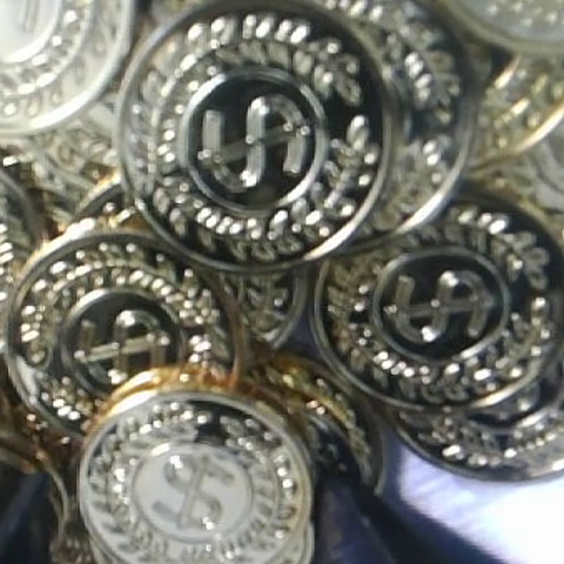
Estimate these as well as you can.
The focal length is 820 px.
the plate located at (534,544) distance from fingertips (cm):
5
